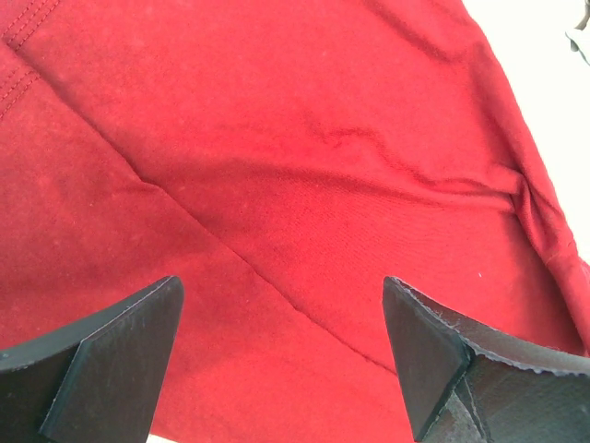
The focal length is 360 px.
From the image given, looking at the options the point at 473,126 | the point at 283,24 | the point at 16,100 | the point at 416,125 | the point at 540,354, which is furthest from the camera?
the point at 473,126

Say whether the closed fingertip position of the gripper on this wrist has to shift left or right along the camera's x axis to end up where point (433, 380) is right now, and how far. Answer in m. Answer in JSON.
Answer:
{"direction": "right", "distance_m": 0.043}

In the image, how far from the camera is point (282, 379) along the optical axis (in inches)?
10.09

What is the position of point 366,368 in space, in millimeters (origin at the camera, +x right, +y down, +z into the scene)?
(51, 112, 279)

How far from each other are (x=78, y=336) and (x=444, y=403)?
91mm

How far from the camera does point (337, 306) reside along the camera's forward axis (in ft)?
0.869

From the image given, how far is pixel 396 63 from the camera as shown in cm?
25.0

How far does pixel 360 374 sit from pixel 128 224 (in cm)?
20.0

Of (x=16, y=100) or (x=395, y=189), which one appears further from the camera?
(x=395, y=189)

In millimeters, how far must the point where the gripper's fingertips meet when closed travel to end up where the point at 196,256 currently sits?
86

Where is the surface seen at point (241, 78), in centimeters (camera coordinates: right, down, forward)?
(-3.5, -8.5, 21.0)

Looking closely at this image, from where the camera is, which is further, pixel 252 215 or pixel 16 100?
pixel 252 215

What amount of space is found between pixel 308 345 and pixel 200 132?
162 millimetres

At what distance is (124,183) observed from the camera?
194mm

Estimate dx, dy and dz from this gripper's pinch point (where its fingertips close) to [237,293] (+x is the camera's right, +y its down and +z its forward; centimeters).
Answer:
(-3.2, 1.9, 8.1)

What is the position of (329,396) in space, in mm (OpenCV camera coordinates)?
(22, 131, 272)

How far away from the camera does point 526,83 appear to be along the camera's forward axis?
0.999 ft

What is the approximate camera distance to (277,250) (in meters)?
0.238

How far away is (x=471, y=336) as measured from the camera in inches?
3.35

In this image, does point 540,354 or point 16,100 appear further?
point 16,100

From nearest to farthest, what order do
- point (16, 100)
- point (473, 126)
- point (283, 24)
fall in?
point (16, 100), point (283, 24), point (473, 126)

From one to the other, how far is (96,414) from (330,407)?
0.223 m

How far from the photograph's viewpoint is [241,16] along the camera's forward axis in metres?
0.204

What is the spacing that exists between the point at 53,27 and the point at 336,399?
0.290 metres

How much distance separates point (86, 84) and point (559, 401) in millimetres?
217

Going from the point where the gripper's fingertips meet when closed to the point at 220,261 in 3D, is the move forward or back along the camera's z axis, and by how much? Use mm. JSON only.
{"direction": "forward", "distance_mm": 73}

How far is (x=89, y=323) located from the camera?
94 mm
